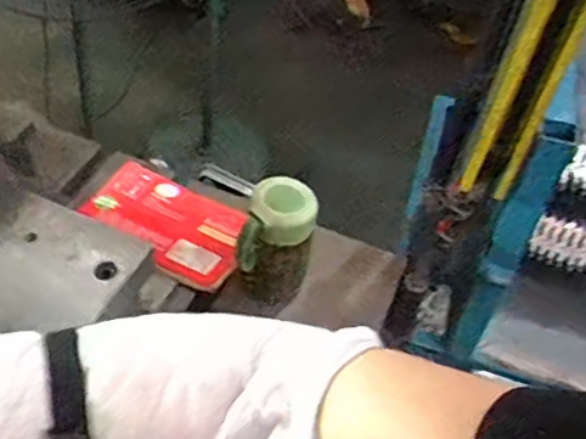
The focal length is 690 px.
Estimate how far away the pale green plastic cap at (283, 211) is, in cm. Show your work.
Opposite edges: (283, 176), (283, 247)
Physical span ≈ 6.9 cm
Span in pixels = 247 - 176 = 71 px
Depth = focal length · physical span / span in pixels = 690 · 6.9 / 71 = 67.1 cm
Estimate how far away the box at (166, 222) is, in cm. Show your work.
Opposite edges: (87, 198), (236, 267)
Physical span ≈ 19.0 cm
Span in pixels = √((236 - 87)² + (267 - 198)²) = 164 px
Depth = focal length · physical span / span in pixels = 690 · 19.0 / 164 = 79.9 cm
